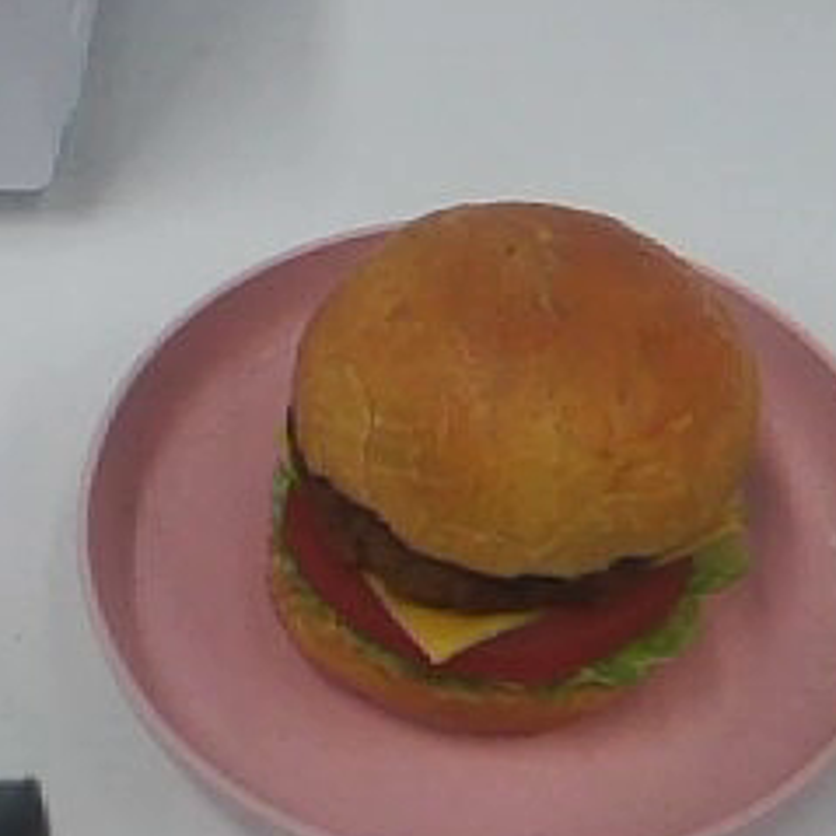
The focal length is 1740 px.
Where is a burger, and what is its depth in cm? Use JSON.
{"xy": [505, 522], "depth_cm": 35.9}
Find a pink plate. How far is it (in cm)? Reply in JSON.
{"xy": [592, 806], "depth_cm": 39.6}
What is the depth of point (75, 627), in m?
0.437
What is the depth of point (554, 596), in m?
0.379
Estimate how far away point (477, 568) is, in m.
0.368
